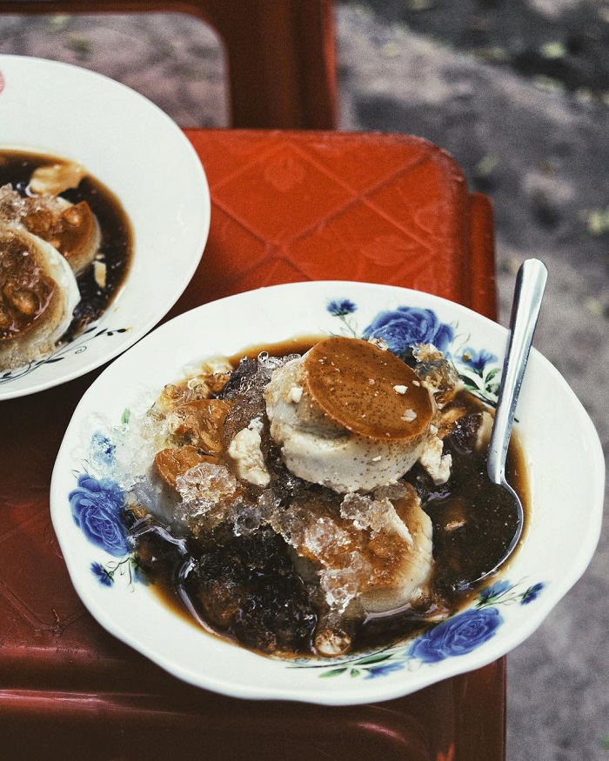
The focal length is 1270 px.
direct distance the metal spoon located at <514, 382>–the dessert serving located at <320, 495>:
9cm.
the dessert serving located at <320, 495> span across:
20cm.
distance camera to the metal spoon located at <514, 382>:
48cm.
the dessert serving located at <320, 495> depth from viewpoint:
46cm.
